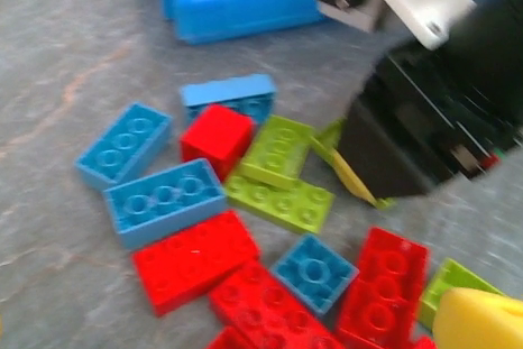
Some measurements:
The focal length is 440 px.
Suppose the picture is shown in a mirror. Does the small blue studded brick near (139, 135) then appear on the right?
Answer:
yes
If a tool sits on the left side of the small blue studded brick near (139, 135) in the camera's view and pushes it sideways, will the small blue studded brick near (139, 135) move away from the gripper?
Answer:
no
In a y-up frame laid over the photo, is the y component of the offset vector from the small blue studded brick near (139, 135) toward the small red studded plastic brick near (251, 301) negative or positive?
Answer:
negative
